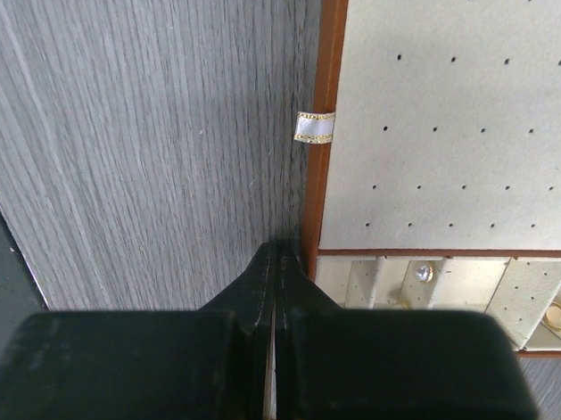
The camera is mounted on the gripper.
Looking at this photo, what's the depth of the spot at pixel x=336, y=143?
Answer: Roughly 10.2 cm from the viewpoint.
Say which is nearer to the lens: the spot at pixel x=110, y=12 or the spot at pixel x=517, y=266.
Answer: I'd say the spot at pixel x=110, y=12.
From the camera's point of view, which is nearer: the spot at pixel x=144, y=223 or the spot at pixel x=34, y=116?
Answer: I'd say the spot at pixel x=34, y=116.
Could you tell me how far apart the spot at pixel x=34, y=116 and the spot at pixel x=336, y=143 really are?
Answer: Just about 10.2 cm.
Less than 5 cm between the lens and the spot at pixel x=515, y=111?
Answer: Nope.
